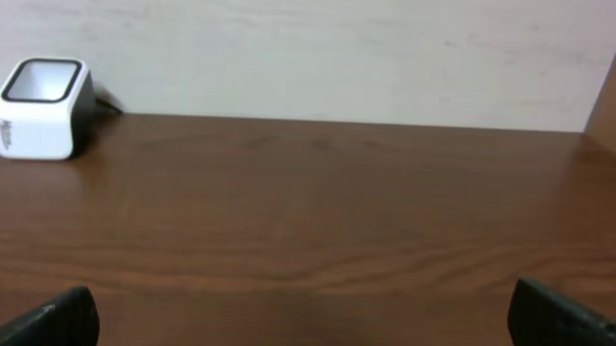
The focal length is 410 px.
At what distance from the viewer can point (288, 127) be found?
584 millimetres

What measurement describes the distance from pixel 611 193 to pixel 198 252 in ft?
1.628

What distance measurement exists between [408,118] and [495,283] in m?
0.327

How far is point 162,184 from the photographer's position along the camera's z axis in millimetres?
432

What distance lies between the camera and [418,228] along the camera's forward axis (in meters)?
0.408

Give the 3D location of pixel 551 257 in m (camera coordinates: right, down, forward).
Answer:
(0.230, 0.080, 0.387)

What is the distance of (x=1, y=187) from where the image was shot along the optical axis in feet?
1.312

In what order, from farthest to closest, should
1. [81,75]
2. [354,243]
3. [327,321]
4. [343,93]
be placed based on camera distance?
[343,93] > [81,75] > [354,243] > [327,321]

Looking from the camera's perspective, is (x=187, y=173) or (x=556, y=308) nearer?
(x=556, y=308)

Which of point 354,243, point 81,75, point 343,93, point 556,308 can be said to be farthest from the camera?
point 343,93

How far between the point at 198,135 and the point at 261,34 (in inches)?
6.28

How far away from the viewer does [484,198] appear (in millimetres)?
467

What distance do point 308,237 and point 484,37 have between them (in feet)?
1.304

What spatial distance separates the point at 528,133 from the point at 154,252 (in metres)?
0.582

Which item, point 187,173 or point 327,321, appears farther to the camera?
point 187,173

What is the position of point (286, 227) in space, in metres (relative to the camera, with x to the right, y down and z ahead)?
(-0.021, 0.052, 0.390)

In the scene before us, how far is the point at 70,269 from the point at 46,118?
19.6 cm

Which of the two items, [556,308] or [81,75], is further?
[81,75]

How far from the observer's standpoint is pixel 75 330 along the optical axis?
0.081m

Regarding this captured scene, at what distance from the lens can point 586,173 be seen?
547 mm

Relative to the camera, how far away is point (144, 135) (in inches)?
20.70

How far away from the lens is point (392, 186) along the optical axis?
473mm

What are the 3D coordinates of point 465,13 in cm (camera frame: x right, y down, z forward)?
(21.3, -21.6, 55.1)
